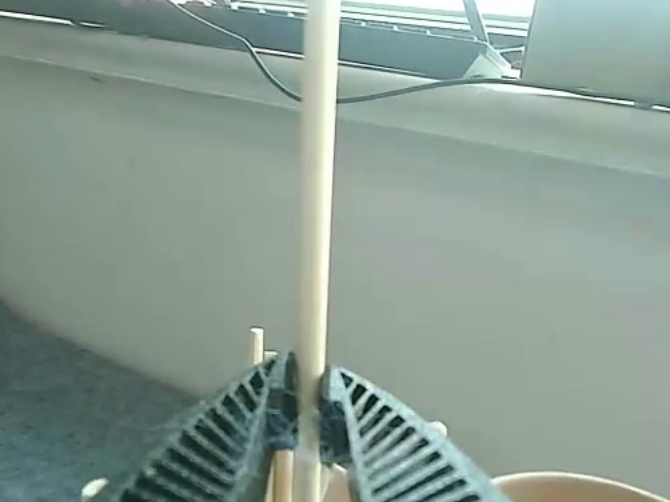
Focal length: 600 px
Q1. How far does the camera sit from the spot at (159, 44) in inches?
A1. Roughly 15.5 in.

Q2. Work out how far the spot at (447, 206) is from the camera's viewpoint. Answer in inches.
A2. Roughly 14.4 in.

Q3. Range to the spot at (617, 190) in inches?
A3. Roughly 12.5 in.

